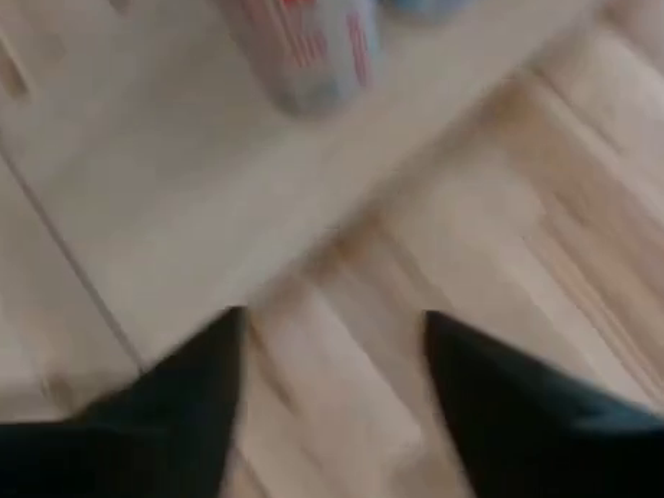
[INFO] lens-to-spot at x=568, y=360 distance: 24.5 cm
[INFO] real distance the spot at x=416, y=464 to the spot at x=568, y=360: 9.4 cm
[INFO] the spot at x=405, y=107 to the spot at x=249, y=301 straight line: 12.6 cm
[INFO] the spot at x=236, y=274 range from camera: 23.4 cm
